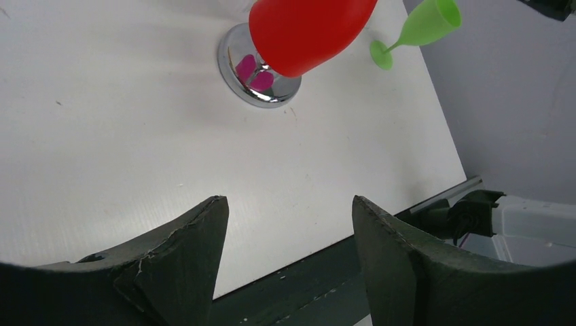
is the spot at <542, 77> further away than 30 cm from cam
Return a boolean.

True

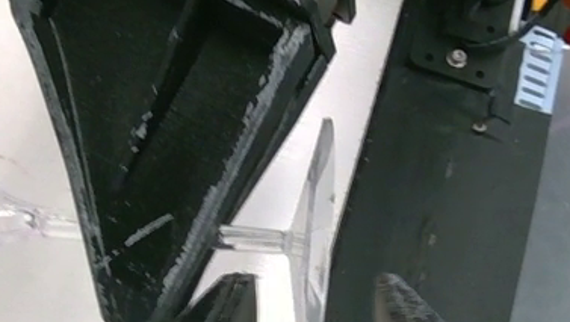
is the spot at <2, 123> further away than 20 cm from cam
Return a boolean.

True

